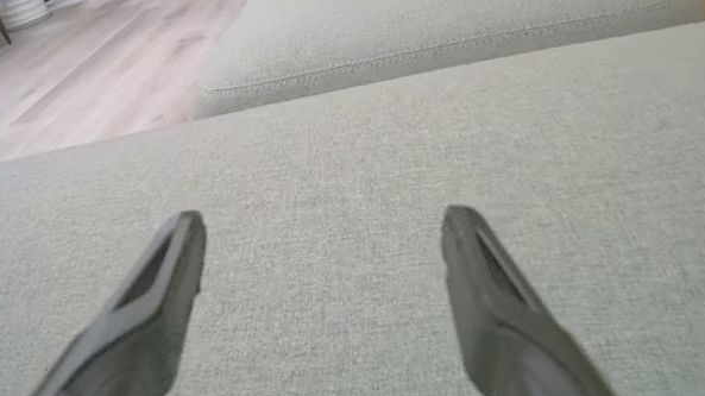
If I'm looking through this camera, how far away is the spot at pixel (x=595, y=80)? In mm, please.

Maybe 354 millimetres.

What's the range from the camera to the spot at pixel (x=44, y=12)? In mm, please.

Roughly 3121 millimetres.

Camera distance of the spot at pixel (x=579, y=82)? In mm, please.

356 millimetres or so.

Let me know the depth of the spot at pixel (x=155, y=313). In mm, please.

Estimated at 81 millimetres.

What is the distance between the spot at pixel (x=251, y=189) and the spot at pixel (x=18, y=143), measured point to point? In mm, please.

Straight line: 1570 millimetres.

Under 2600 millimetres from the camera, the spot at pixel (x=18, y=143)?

Yes

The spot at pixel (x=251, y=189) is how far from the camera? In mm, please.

About 321 millimetres.

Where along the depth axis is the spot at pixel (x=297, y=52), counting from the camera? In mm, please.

The spot at pixel (x=297, y=52) sits about 624 millimetres away.

